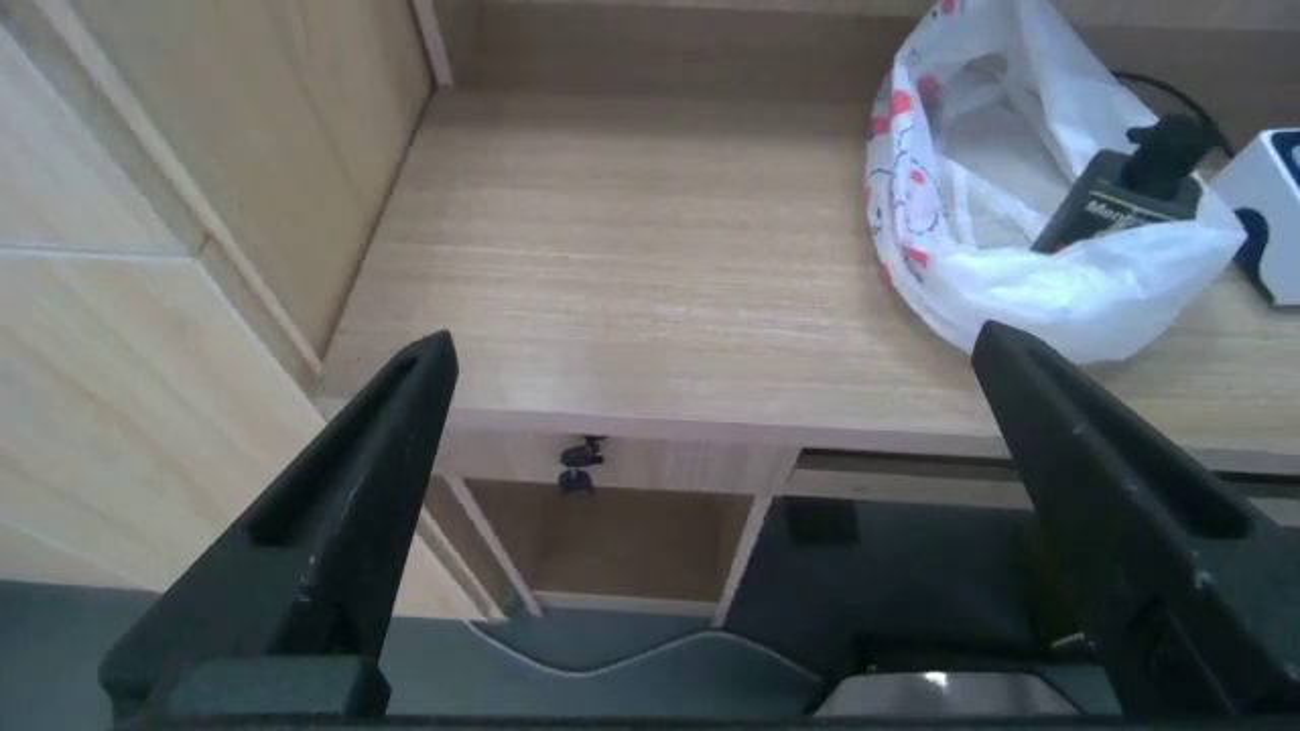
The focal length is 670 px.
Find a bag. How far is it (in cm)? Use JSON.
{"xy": [1004, 104], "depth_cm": 56.6}
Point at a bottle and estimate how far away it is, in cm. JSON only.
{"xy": [1134, 189], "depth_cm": 38.3}
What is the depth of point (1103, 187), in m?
0.390
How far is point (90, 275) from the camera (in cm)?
33.9
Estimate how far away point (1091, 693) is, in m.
1.006
